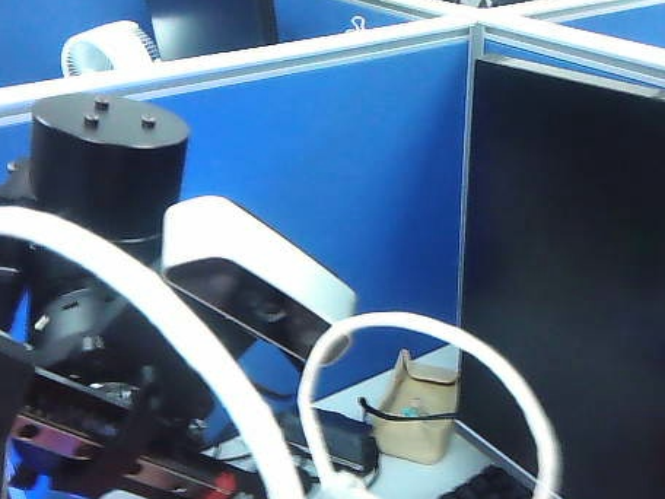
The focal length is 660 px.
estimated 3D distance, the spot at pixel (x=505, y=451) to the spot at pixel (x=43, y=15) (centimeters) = 119.3
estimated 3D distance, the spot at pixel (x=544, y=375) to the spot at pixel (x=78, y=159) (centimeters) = 39.8
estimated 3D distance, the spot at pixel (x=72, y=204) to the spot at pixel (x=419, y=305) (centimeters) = 69.2
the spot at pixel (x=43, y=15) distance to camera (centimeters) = 131.5
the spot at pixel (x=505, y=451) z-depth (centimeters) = 59.7
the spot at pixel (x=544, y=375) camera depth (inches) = 20.5
